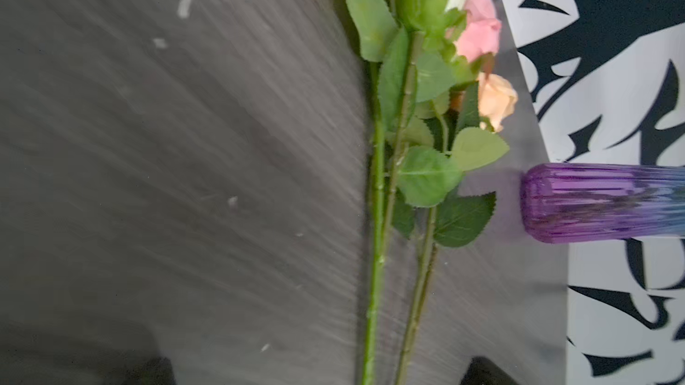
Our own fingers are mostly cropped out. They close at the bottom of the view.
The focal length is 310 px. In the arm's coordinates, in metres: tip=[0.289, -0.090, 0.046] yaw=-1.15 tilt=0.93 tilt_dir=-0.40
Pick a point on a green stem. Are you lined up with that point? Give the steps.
Green stem: pixel (400, 148)
Where the gripper would land if it went straight down: (244, 349)
Error right in the picture ≈ 0.088 m
Error up in the picture ≈ 0.088 m
Picture right, in the arm's axes = (cos(yaw), sin(yaw)) = (cos(-1.15), sin(-1.15)) = (0.408, -0.913)
Picture up, in the arm's axes = (-sin(yaw), cos(yaw)) = (0.913, 0.408)
Move = error right × picture right + error up × picture up = 0.088 × (0.408, -0.913) + 0.088 × (0.913, 0.408) = (0.116, -0.044) m
New position = tip + move = (0.289, -0.090) + (0.116, -0.044) = (0.405, -0.134) m
Distance to move = √(0.116² + (-0.044)²) = 0.124 m
Lined up (within 0.02 m)? 0.124 ≥ 0.02, so no
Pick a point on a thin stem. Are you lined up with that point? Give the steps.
Thin stem: pixel (428, 252)
Where the gripper would land if it went straight down: (244, 349)
Error right in the picture ≈ 0.132 m
Error up in the picture ≈ 0.032 m
Picture right, in the arm's axes = (cos(yaw), sin(yaw)) = (cos(-1.15), sin(-1.15)) = (0.408, -0.913)
Picture up, in the arm's axes = (-sin(yaw), cos(yaw)) = (0.913, 0.408)
Move = error right × picture right + error up × picture up = 0.132 × (0.408, -0.913) + 0.032 × (0.913, 0.408) = (0.083, -0.107) m
New position = tip + move = (0.289, -0.090) + (0.083, -0.107) = (0.372, -0.197) m
Distance to move = √(0.083² + (-0.107)²) = 0.135 m
Lined up (within 0.02 m)? 0.135 ≥ 0.02, so no
